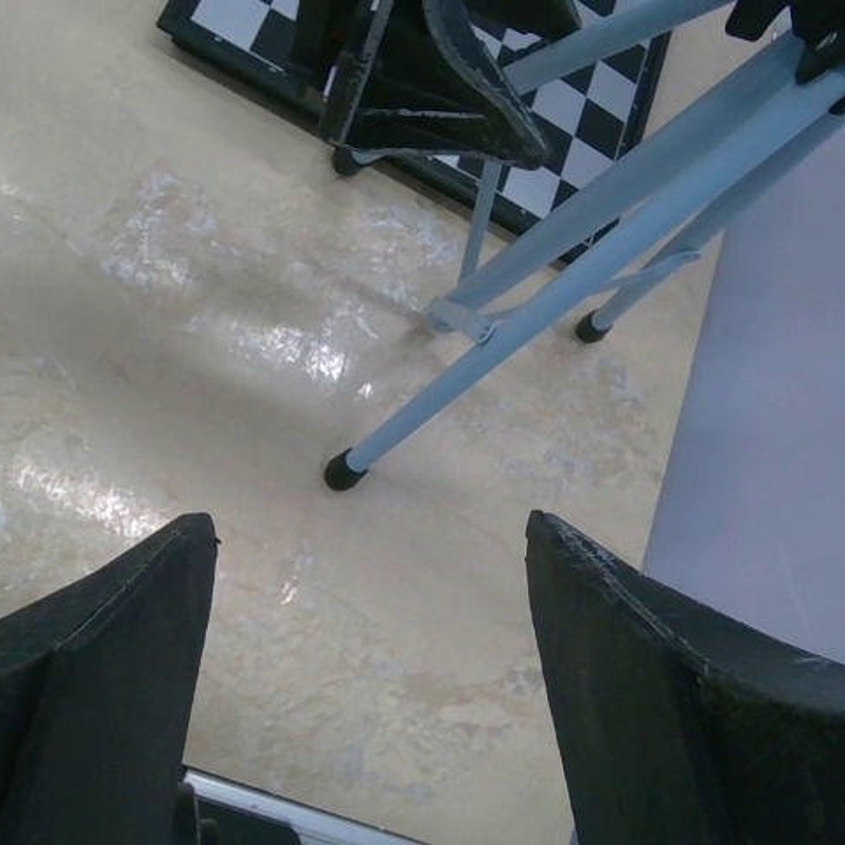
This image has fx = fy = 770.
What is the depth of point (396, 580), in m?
0.449
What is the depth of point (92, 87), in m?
0.433
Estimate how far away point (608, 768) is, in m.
0.097
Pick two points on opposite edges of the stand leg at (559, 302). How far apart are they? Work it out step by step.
Physical size ≈ 28.1 cm
Endpoints: (353, 477), (836, 69)
Size in the image = √((836 − 353)² + (477 − 69)²) = 632 px
